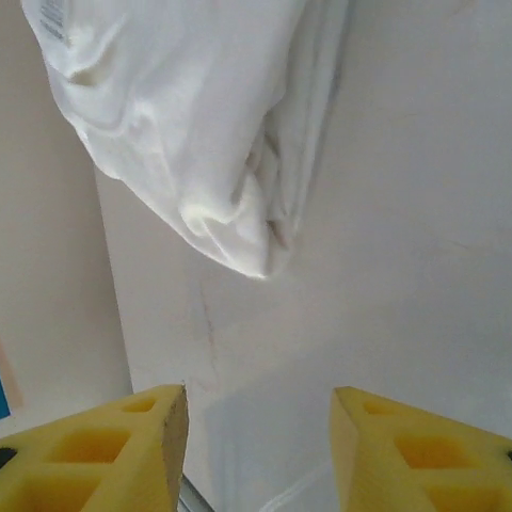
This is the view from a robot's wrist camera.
the t-shirt at [196, 128] lateral side relative to the gripper ... left
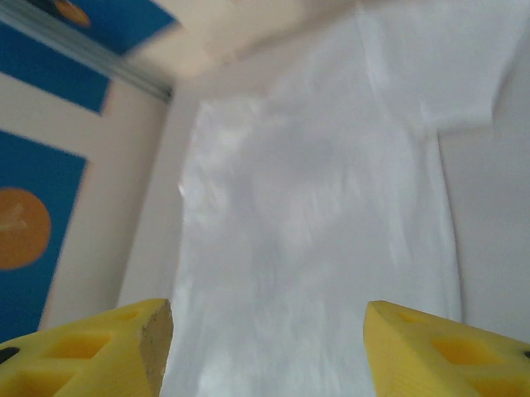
the t-shirt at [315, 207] lateral side relative to the gripper ... right
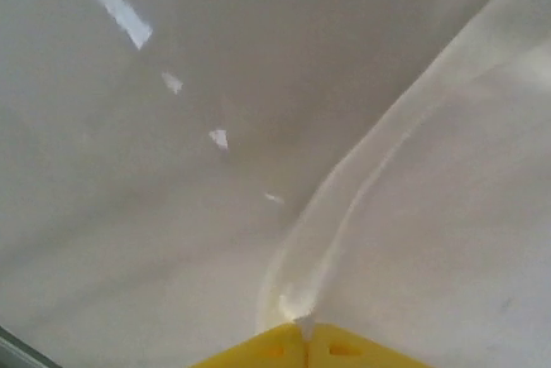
the cloth at [527, 242] lateral side relative to the gripper ... right
